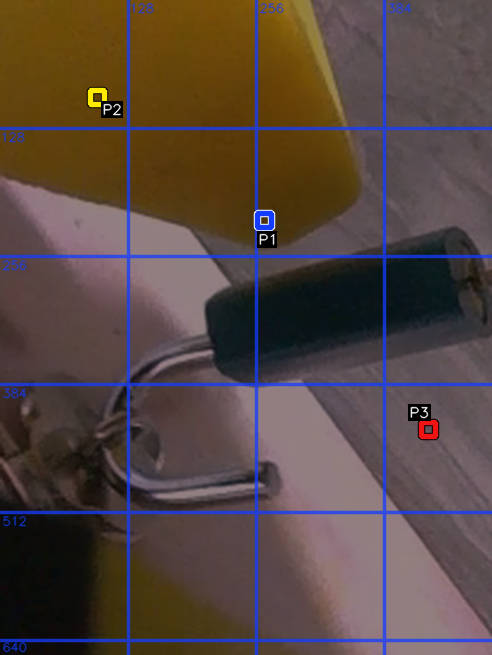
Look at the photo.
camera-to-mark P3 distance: 155 millimetres
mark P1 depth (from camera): 107 millimetres
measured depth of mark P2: 83 millimetres
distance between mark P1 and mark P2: 29 millimetres
